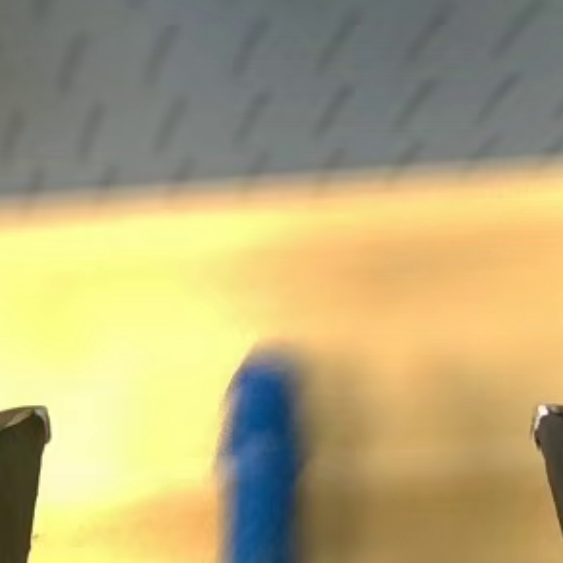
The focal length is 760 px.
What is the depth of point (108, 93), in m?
0.22
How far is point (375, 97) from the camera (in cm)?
22.4
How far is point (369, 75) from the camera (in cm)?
21.7
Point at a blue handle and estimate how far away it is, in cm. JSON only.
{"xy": [260, 550], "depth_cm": 18.4}
